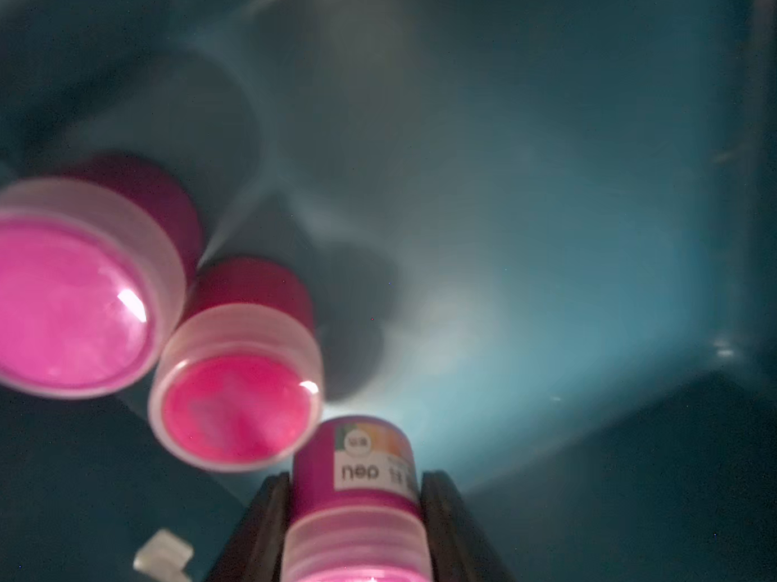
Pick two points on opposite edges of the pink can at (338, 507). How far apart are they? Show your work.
Physical size ≈ 2.6 cm
Opposite edges: (291, 507), (418, 507)
Apparent size = 418 - 291 = 127 px
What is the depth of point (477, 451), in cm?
15.0
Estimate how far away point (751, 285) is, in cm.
12.6
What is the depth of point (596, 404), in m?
0.150
